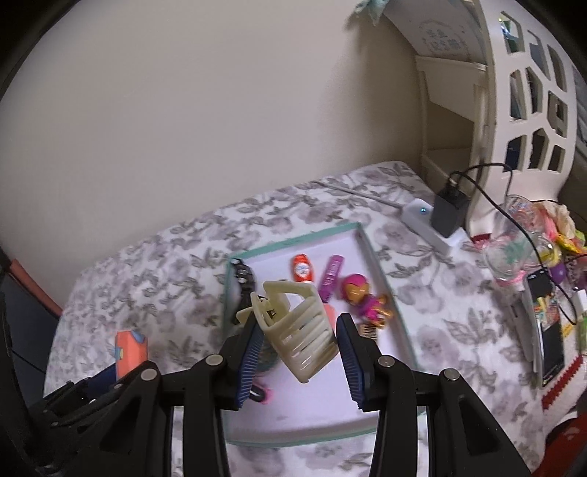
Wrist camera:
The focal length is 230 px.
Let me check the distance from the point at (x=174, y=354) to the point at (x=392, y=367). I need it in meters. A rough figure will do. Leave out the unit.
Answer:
0.36
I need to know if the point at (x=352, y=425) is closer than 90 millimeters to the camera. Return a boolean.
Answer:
False
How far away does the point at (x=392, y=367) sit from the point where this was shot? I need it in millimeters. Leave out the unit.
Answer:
70
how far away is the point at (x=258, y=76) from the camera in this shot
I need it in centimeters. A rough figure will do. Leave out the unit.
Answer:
36
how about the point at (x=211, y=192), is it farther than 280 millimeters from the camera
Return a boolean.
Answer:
True
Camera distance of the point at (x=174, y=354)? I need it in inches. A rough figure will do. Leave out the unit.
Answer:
12
